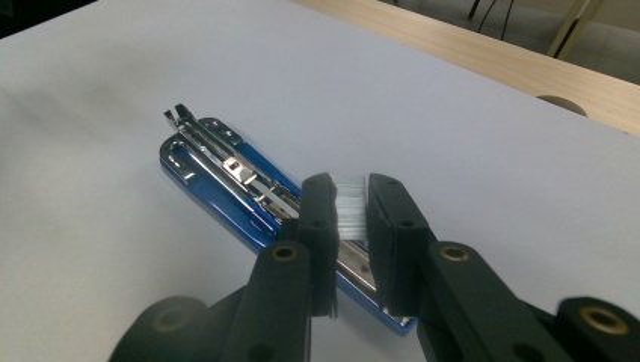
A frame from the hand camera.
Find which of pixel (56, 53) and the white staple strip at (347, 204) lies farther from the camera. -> pixel (56, 53)
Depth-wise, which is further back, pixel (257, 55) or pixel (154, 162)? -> pixel (257, 55)
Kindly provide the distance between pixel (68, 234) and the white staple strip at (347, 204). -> 0.225 m
